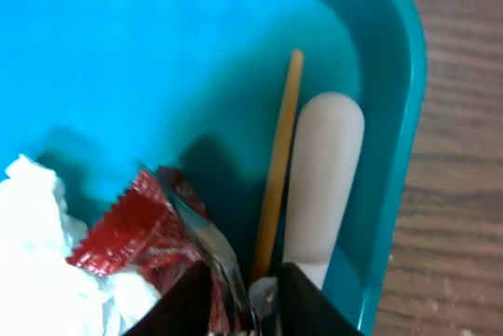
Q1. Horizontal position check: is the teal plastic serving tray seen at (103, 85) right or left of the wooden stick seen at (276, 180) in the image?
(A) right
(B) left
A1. B

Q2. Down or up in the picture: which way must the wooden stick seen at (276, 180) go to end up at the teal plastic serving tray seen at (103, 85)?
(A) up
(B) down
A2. A

